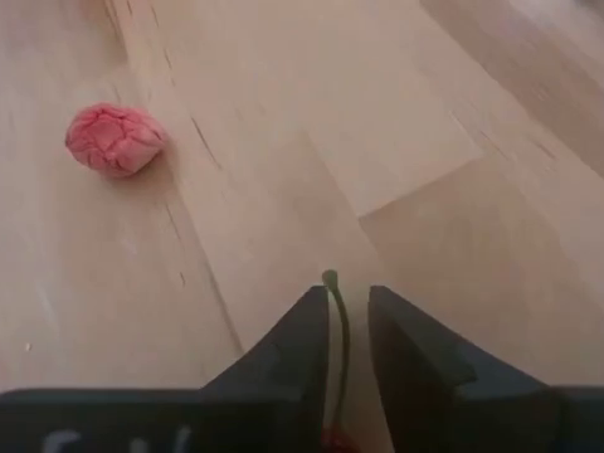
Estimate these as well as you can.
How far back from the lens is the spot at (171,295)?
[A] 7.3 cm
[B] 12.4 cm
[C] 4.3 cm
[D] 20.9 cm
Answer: [B]
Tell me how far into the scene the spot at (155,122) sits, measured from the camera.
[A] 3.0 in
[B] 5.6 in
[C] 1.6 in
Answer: [B]
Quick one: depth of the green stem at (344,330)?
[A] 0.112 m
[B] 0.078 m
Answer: [A]
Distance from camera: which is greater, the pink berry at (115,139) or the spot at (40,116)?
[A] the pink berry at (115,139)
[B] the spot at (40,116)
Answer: [B]
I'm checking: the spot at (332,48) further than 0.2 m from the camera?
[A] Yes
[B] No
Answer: [B]
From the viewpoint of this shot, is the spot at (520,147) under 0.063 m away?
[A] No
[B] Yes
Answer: [A]
